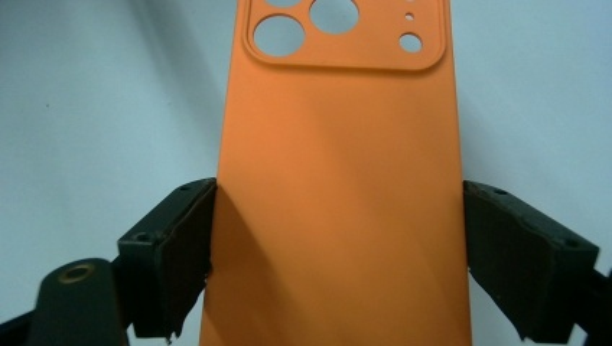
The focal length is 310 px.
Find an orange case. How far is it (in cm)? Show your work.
Pixel: (341, 263)
Endpoints: (218, 173), (459, 173)
Apparent size = 459 - 218 = 241 px
Actual size ≈ 6.5 cm
Distance from the camera = focal length × actual size / apparent size = 310 × 6.5 / 241 = 8.4 cm
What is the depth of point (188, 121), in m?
0.19
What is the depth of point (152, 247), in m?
0.06
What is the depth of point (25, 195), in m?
0.18
